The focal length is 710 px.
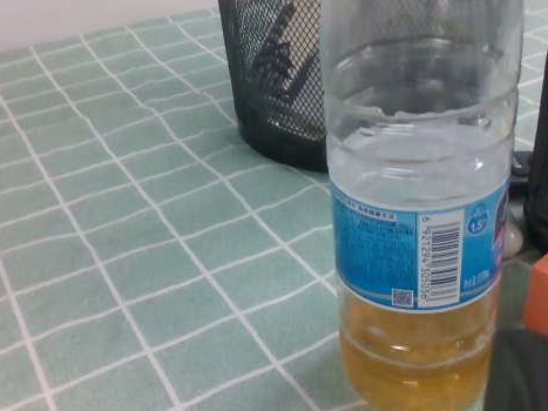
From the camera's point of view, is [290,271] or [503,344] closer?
[503,344]

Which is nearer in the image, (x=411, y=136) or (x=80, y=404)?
(x=411, y=136)

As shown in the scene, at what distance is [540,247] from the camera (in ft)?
1.201

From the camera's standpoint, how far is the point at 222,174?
47.6 cm

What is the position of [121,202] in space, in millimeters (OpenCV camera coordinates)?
(-98, -2, 457)

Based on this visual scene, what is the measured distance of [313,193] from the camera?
44.7cm

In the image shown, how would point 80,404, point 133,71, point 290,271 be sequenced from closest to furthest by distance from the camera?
1. point 80,404
2. point 290,271
3. point 133,71

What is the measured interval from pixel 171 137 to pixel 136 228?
0.377 ft

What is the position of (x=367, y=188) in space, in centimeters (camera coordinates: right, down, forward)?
(3.1, -0.6, 23.6)

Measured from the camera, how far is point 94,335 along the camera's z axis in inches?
13.92

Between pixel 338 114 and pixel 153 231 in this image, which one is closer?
pixel 338 114

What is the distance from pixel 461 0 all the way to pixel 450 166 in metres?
0.051

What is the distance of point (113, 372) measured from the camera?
0.331 metres

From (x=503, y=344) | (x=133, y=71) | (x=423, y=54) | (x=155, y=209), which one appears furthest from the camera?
(x=133, y=71)

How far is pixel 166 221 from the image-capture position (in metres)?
0.435

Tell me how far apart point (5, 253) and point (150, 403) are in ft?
0.529

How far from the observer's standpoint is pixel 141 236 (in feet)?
1.390

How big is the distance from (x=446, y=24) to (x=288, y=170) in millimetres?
266

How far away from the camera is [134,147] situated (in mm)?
519

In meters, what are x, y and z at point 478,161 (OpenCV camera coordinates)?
(0.066, -0.014, 0.230)

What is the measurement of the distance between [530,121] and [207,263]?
0.256 metres

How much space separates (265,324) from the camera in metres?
0.350

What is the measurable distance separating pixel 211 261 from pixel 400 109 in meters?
0.199
